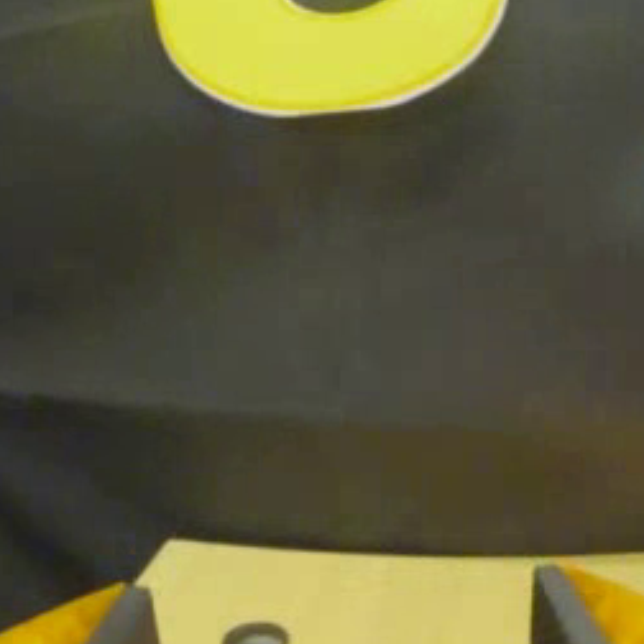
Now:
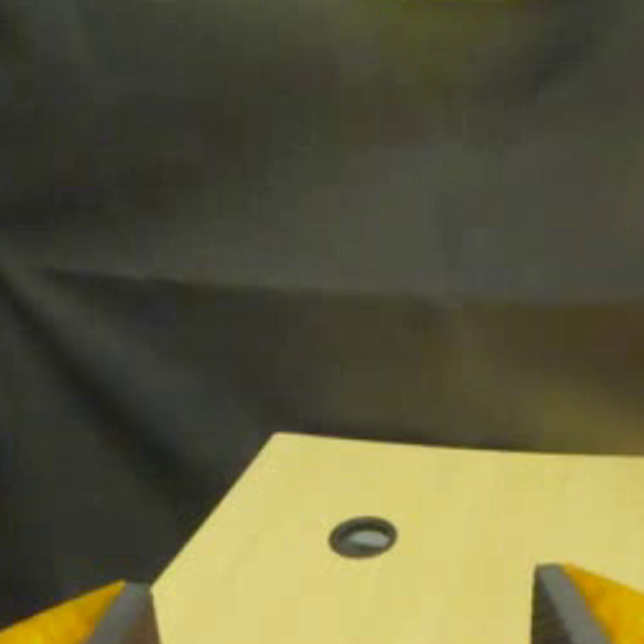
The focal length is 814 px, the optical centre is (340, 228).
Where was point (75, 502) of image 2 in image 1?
out of view
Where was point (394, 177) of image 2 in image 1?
[275, 293]
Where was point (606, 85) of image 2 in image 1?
[485, 199]
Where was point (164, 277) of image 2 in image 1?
[50, 390]
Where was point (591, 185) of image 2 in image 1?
[472, 297]
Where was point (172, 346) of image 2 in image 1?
[60, 459]
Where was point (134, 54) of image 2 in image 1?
[16, 166]
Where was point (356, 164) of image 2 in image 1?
[237, 280]
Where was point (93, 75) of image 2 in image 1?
out of view
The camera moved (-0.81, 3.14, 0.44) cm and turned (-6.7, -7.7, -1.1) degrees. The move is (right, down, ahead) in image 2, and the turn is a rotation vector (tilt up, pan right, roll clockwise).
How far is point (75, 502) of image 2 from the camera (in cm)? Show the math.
Match in image 1: out of view, so can't triangulate
Depth by eye ≈ 92.9 cm
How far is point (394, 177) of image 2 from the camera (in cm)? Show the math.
Match in image 1: (275, 293)
Lens distortion: too large to triangulate
Depth by eye ≈ 71.3 cm
